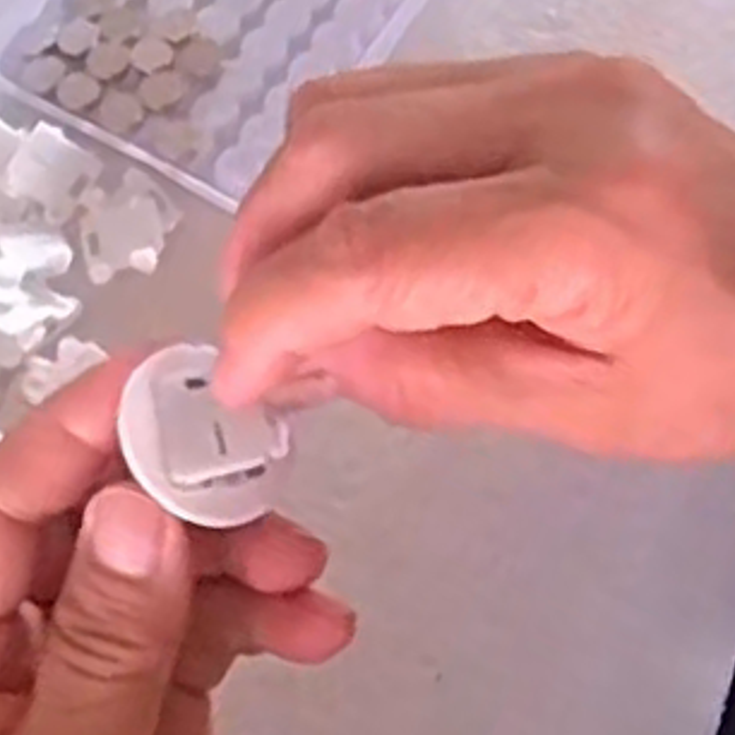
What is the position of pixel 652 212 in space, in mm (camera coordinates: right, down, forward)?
(42, -23, 196)

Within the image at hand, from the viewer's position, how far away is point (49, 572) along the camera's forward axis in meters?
0.258

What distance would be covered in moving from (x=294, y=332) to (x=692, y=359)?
6.3 centimetres

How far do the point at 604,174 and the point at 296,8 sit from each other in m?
0.188

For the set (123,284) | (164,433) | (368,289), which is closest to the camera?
(368,289)

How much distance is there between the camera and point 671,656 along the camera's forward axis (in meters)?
0.307

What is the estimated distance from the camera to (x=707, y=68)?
363 mm

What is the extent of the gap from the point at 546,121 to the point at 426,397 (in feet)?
0.162

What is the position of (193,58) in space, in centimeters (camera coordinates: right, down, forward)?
(-4.6, -8.2, 35.4)

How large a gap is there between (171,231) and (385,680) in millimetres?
123

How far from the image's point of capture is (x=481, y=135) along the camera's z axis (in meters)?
0.207

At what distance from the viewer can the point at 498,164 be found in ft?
0.669

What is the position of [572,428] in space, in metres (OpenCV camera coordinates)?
(0.034, 0.010, 0.224)

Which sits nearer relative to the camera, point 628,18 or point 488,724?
point 488,724

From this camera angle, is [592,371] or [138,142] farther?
[138,142]

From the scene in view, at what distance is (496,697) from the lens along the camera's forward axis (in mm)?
302

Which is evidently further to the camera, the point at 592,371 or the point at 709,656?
the point at 709,656

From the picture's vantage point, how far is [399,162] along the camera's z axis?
0.209 meters

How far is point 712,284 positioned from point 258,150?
169 mm

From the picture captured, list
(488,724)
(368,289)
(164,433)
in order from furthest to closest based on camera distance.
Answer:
(488,724) → (164,433) → (368,289)

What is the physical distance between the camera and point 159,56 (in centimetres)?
35.3

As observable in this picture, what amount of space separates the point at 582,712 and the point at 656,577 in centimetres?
3.4

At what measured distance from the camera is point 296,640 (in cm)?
24.5
